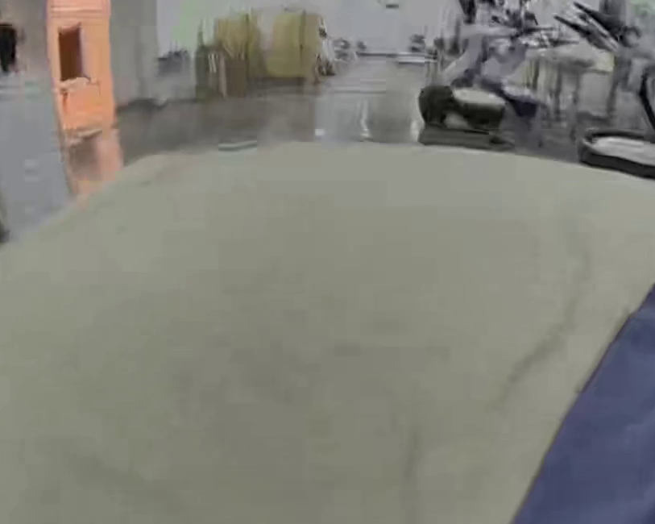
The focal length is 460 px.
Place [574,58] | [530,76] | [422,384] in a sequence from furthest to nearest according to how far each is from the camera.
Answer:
[530,76] → [574,58] → [422,384]

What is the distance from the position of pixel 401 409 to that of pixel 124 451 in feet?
0.59

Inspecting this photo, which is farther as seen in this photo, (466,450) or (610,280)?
(610,280)

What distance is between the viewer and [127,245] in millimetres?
579

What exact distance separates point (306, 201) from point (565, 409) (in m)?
0.48

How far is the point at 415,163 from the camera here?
85.4cm

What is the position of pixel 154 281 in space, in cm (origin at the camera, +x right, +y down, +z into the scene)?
(-18.2, 1.3, 47.1)

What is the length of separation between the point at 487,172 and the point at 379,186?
0.24 m

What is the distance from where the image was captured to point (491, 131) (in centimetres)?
348.0

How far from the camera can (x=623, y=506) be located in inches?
7.11

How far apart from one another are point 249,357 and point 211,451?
93mm

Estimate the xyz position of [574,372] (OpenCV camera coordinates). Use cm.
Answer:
(17.9, 7.5, 29.1)

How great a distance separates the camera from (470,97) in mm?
3493

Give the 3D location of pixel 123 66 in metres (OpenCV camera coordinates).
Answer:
(-3.062, -2.985, 6.221)

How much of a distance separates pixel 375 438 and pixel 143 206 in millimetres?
606

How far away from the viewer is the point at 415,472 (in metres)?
0.23

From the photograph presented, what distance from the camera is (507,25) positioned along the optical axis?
3.31 meters

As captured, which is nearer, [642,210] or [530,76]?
[642,210]

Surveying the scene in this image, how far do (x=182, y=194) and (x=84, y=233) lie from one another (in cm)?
17.3

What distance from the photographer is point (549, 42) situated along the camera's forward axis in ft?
13.18

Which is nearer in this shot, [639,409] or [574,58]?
[639,409]

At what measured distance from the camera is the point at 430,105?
3.62 m

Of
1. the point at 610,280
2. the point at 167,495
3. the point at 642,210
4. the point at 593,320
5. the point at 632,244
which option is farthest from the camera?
the point at 642,210
